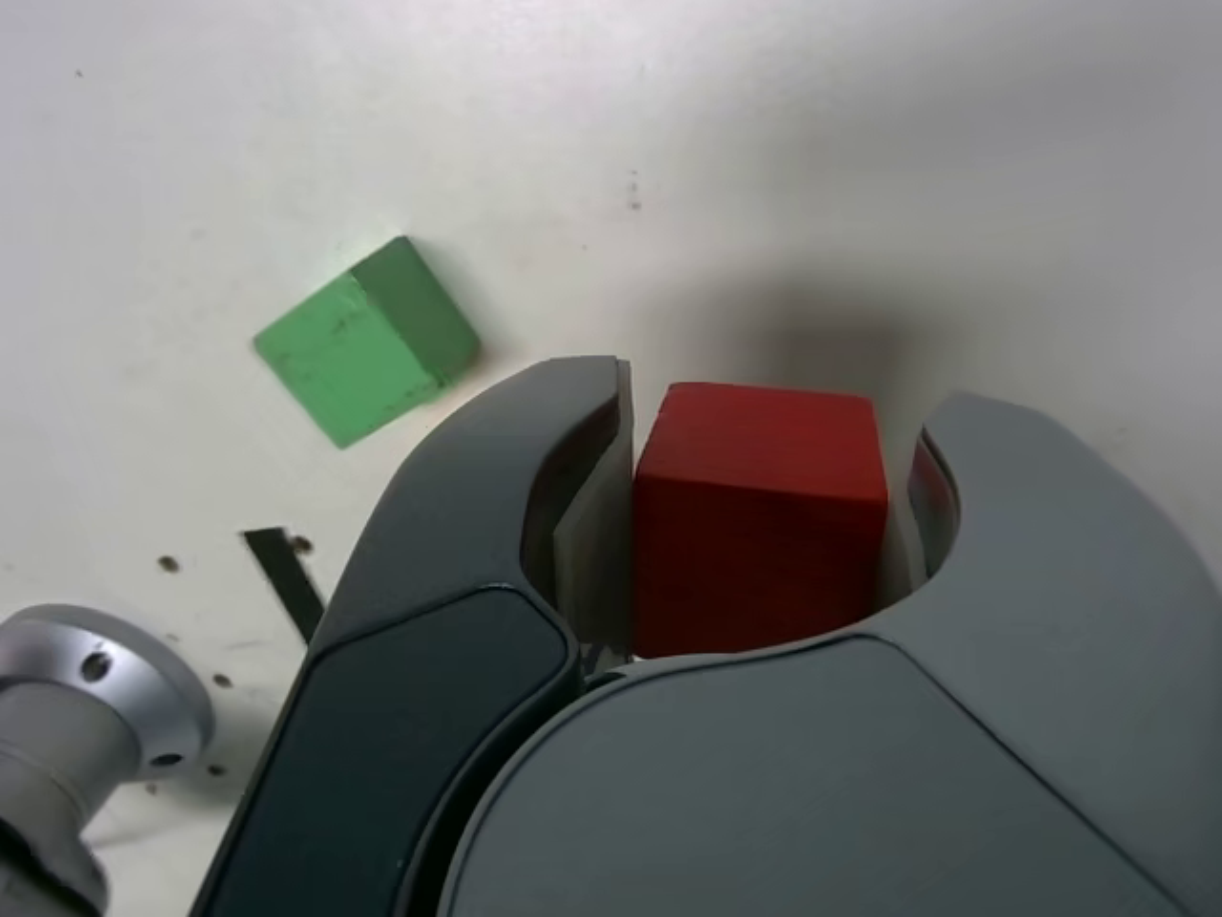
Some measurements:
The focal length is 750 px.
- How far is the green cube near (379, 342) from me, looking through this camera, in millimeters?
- 214 mm
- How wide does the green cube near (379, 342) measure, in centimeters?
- 5.5 cm
